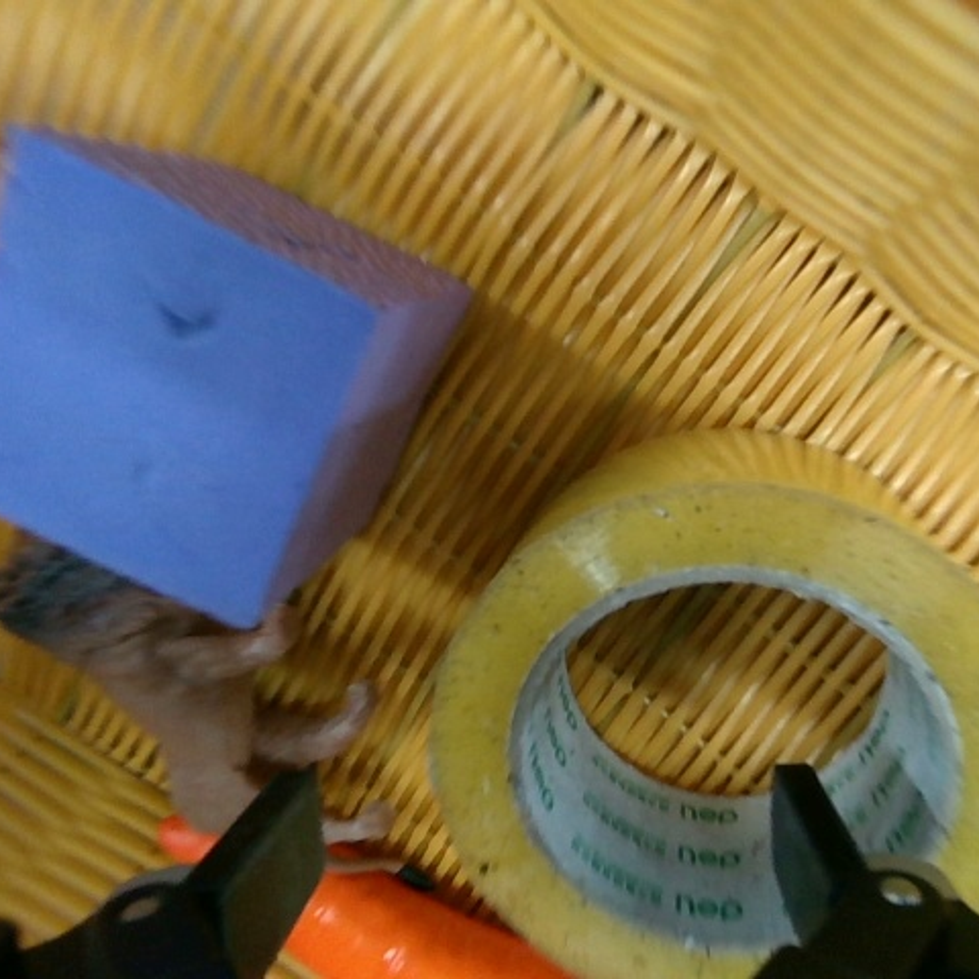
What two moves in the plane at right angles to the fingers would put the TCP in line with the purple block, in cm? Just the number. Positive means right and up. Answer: -5.2, 8.2
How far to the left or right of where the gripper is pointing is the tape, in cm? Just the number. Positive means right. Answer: 1.7
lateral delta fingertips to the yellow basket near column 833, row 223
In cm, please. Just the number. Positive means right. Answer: 5.5
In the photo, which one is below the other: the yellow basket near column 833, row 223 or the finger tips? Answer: the finger tips
